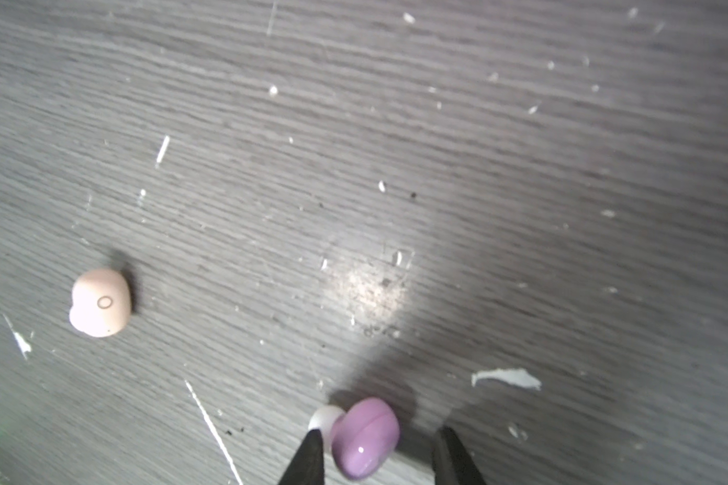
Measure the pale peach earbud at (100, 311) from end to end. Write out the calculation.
True size ≈ 2.1 cm
Edge pixels: (100, 269), (100, 337)
Size in the image = 337 - 269 = 68 px
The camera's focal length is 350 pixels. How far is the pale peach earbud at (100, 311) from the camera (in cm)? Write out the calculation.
Distance from the camera = focal length · true size / size in the image = 350 · 2.1 / 68 = 10.8 cm
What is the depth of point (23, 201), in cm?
13.3
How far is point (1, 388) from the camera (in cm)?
17.5
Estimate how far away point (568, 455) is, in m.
0.09
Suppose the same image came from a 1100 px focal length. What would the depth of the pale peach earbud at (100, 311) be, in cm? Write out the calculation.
Distance from the camera = focal length · true size / size in the image = 1100 · 2.1 / 68 = 34.0 cm
